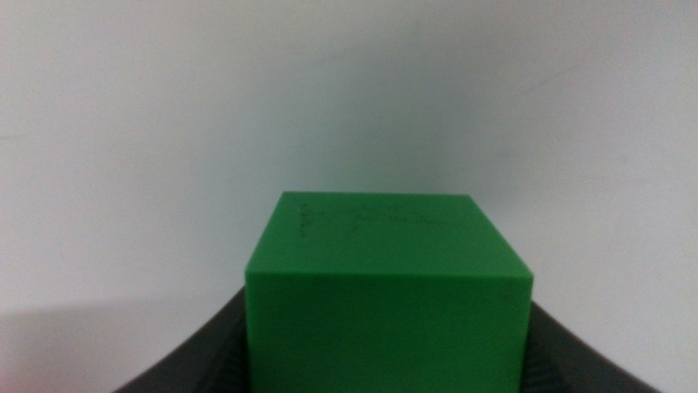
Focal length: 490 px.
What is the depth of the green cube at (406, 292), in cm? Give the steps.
Real span: about 5.3 cm
Edges: (245, 292), (531, 292)
Span in pixels = 531 - 245 = 286 px
Distance from the camera = focal length * real span / span in pixels = 490 * 5.3 / 286 = 9.1 cm
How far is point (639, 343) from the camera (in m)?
0.18
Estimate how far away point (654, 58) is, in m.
0.16
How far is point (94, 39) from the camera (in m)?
0.16
